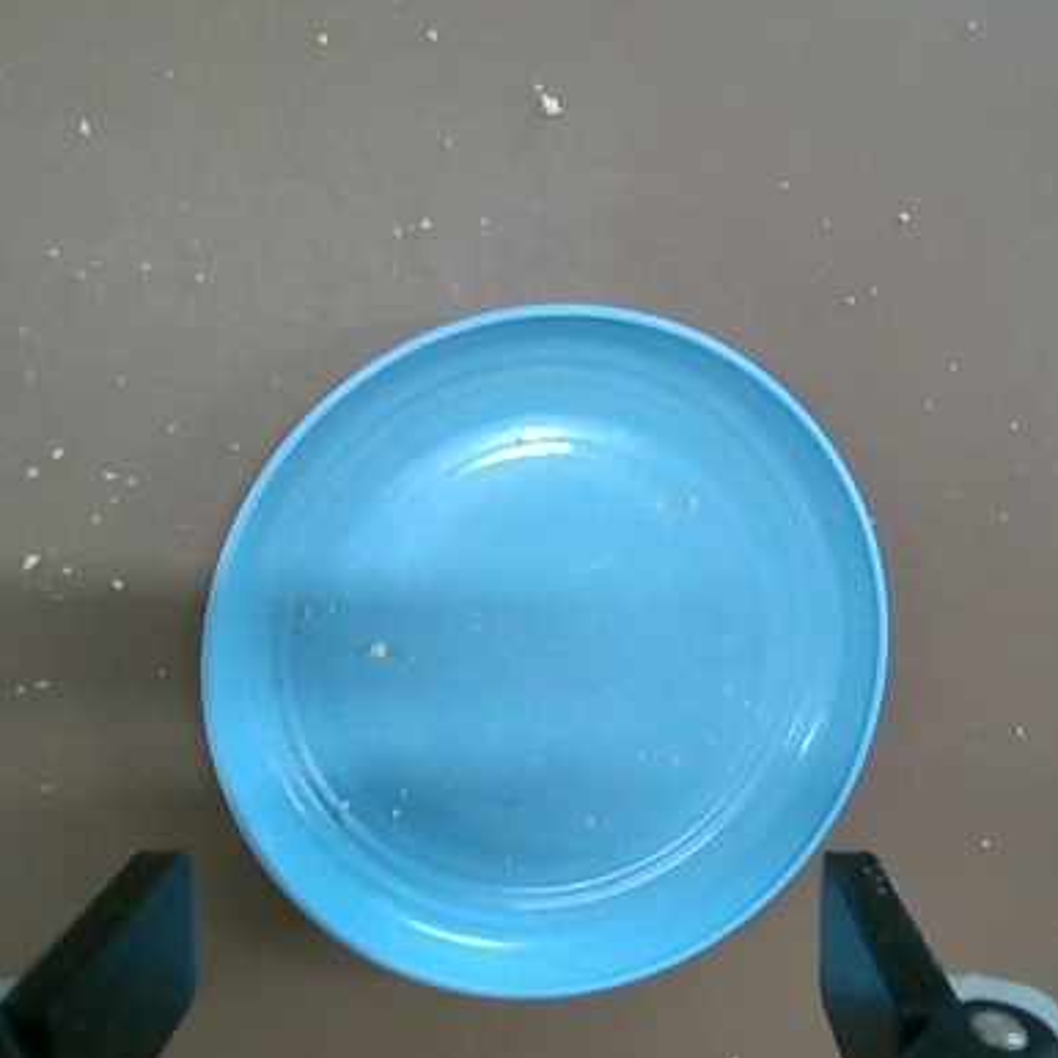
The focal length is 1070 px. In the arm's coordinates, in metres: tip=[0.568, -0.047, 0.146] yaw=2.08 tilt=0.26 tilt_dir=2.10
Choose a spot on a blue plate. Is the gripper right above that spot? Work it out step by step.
Blue plate: pixel (545, 649)
Going straight down, the gripper lands at: (410, 648)
Gap right in the image ≈ 0.040 m
Gap up in the image ≈ -0.004 m
Image right, in the arm's axes = (cos(yaw), sin(yaw)) = (cos(2.08), sin(2.08)) = (-0.487, 0.873)
Image up, in the arm's axes = (-sin(yaw), cos(yaw)) = (-0.873, -0.487)
Move = gap right × image right + gap up × image up = 0.040 × (-0.487, 0.873) + (-0.004) × (-0.873, -0.487) = (-0.016, 0.037) m
Goal = tip + move = (0.568, -0.047) + (-0.016, 0.037) = (0.552, -0.010) m
Length of the move = √((-0.016)² + 0.037²) = 0.040 m
Lined up (within 0.02 m)? 0.040 ≥ 0.02, so no
